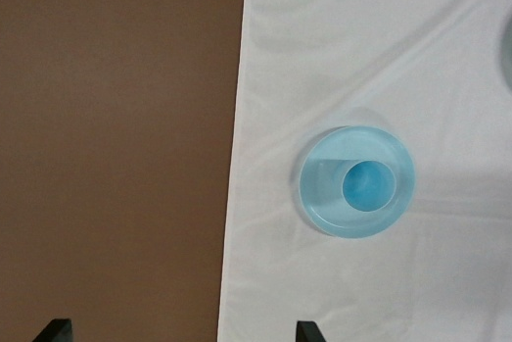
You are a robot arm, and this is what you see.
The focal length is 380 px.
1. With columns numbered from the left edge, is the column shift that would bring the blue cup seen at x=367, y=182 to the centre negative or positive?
negative
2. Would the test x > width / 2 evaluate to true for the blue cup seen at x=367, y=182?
yes
